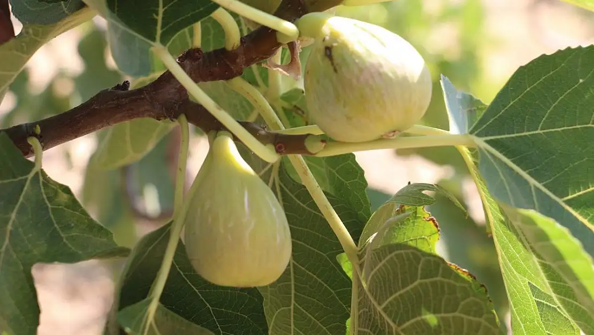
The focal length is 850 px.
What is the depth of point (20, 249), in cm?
34.9
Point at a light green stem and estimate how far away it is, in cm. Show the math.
Pixel: (302, 170)
Endpoints: (238, 77), (357, 263)
Apparent size = sqrt((357 - 238)^2 + (263 - 77)^2) = 221 px
Real size ≈ 10.2 cm
Depth = focal length * real size / apparent size = 850 * 10.2 / 221 = 39.2 cm
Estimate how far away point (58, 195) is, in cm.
36.5
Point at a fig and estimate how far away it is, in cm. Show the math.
Pixel: (235, 222)
Endpoints: (216, 134), (251, 286)
Apparent size = sqrt((251 - 216)^2 + (286 - 134)^2) = 156 px
Real size ≈ 6.0 cm
Depth = focal length * real size / apparent size = 850 * 6.0 / 156 = 32.7 cm
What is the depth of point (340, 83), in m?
0.311
